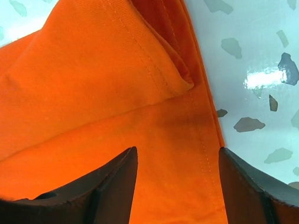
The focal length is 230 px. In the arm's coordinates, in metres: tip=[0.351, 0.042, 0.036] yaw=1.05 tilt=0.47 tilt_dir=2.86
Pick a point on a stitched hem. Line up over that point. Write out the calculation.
Stitched hem: pixel (156, 73)
Going straight down, the gripper lands at: (182, 134)
Offset right in the picture ≈ -0.015 m
Offset up in the picture ≈ 0.048 m
Picture right, in the arm's axes = (cos(yaw), sin(yaw)) = (cos(1.05), sin(1.05)) = (0.498, 0.867)
Picture up, in the arm's axes = (-sin(yaw), cos(yaw)) = (-0.867, 0.498)
Move = offset right · picture right + offset up · picture up = -0.015 · (0.498, 0.867) + 0.048 · (-0.867, 0.498) = (-0.049, 0.011) m
Target = tip + move = (0.351, 0.042) + (-0.049, 0.011) = (0.302, 0.053) m
Distance to move = √((-0.049)² + 0.011²) = 0.050 m
Lined up before moving (within 0.02 m)? 0.050 ≥ 0.02, so no
